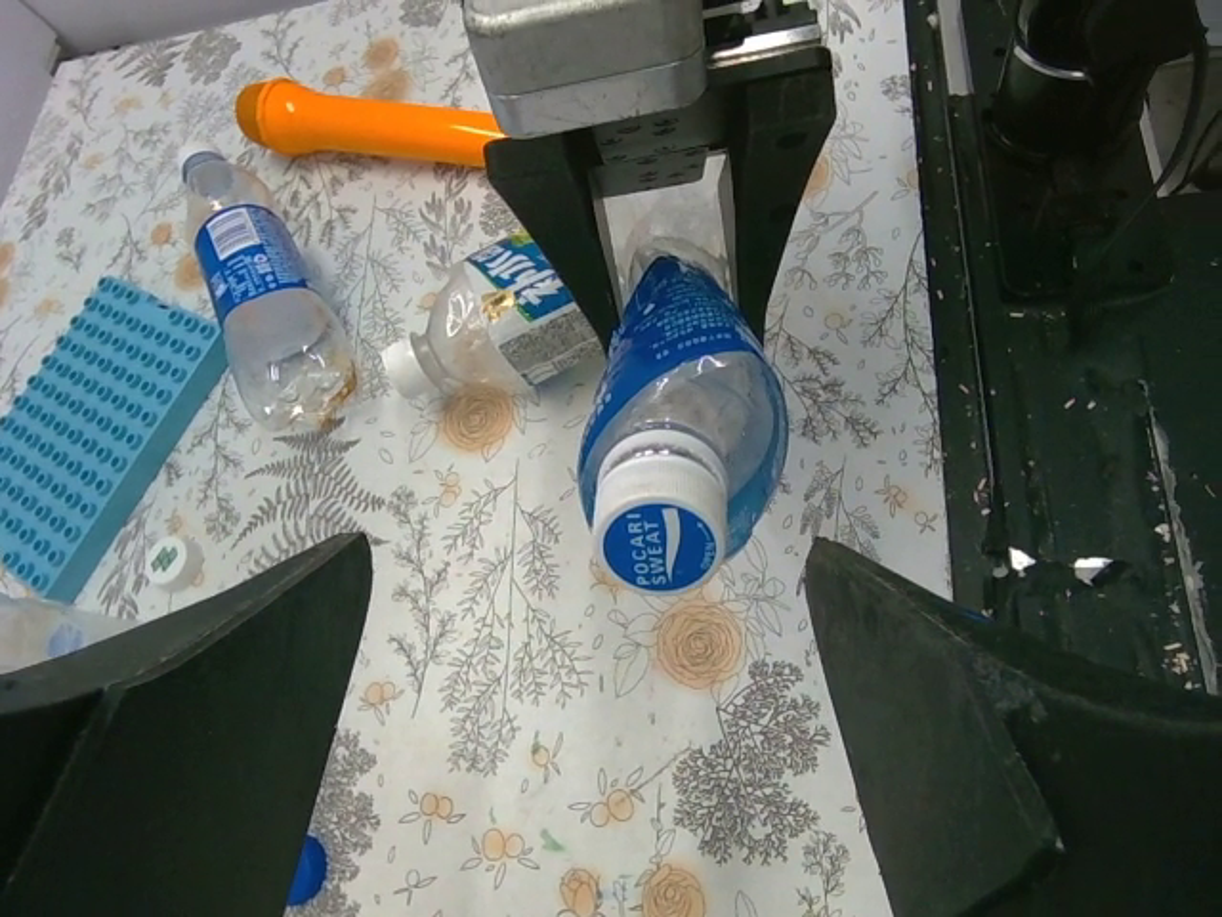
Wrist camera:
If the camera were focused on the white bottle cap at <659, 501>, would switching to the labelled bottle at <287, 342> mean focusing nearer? no
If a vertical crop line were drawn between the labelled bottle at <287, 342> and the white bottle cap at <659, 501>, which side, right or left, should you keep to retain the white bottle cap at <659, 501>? right
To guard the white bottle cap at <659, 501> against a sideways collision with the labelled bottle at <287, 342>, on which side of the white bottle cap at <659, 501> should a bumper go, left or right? left
